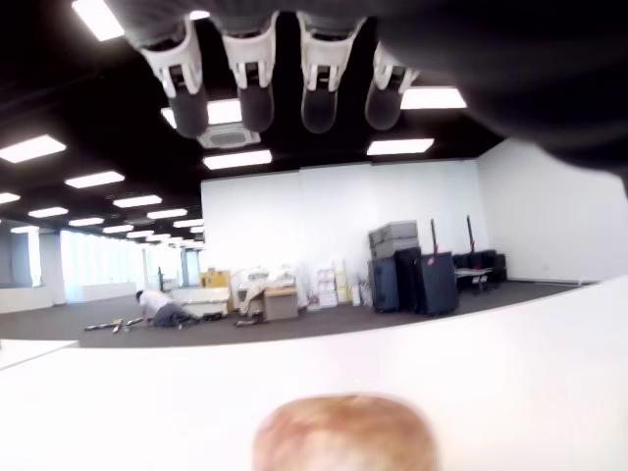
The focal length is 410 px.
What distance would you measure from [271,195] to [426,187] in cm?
198.2

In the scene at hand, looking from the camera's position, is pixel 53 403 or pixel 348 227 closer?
pixel 53 403

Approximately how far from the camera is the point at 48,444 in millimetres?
230

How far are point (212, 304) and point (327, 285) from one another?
1.459m

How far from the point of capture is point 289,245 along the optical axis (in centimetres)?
513.7

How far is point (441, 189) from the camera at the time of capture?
5128 millimetres

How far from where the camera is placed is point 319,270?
512.1 cm

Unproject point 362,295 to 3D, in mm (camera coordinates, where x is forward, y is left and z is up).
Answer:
(5058, -630, -730)

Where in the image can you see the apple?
(343,434)

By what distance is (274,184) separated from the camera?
5.158m

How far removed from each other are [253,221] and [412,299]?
224.3 centimetres

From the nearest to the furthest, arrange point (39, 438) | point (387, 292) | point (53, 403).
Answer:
point (39, 438), point (53, 403), point (387, 292)

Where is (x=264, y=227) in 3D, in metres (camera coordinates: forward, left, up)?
(5.141, 0.589, 0.121)

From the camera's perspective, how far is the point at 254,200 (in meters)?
5.150

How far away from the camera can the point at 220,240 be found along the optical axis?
5.149 meters

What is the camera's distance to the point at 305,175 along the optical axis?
5.152m

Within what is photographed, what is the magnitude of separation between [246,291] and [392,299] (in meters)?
1.819

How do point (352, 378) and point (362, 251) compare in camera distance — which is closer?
point (352, 378)
